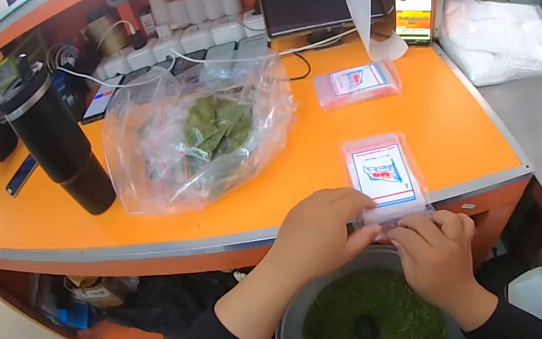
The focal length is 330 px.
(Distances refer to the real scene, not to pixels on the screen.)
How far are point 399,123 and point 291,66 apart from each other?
238 mm

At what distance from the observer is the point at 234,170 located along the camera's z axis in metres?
0.418

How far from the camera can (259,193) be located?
0.427 m

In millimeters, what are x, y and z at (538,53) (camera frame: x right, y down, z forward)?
(522, -222, 450)

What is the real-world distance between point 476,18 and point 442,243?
0.533 m

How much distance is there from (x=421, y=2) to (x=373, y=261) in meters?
0.483

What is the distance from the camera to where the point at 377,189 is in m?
0.364

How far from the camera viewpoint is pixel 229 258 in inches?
16.31

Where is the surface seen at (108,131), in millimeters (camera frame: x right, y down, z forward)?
(-226, -43, 404)

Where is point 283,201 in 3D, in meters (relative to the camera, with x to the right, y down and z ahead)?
(0.015, 0.042, 0.424)

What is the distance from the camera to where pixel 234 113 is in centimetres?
46.1

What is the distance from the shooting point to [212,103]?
0.473m

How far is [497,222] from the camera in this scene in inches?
16.40

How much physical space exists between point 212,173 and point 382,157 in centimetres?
21.8

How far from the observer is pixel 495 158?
674mm

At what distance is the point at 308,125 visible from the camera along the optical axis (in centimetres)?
48.5
